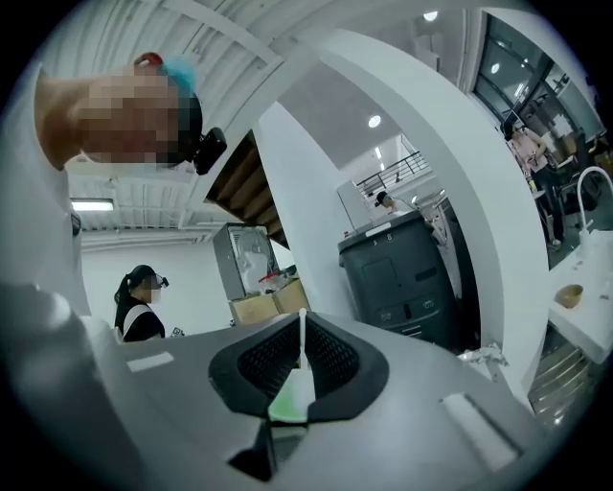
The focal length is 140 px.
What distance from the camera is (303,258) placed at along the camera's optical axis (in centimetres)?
85.4

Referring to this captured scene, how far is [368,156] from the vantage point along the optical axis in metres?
4.922

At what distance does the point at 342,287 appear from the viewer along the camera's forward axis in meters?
1.063

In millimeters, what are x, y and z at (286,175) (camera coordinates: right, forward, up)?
(-152, 1050, 531)

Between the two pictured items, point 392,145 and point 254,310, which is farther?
point 392,145

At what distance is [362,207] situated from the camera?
1823mm

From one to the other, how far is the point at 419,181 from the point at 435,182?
0.523 metres

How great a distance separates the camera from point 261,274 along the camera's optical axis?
5.120ft

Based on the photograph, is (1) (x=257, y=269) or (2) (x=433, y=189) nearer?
(1) (x=257, y=269)

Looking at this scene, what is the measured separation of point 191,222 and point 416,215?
3149 mm

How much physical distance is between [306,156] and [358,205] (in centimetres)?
91.6

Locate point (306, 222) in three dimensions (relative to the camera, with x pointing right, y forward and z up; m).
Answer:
(0.002, 1.012, 0.155)

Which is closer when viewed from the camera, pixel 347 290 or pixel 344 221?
pixel 347 290

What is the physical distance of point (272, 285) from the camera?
3.867ft

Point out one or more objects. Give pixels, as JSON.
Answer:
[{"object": "thin white brush handle", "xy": [302, 348]}]

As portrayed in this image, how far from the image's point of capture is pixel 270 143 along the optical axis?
1058 mm

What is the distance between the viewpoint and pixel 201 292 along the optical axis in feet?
8.148

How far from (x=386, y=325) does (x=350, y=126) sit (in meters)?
5.180
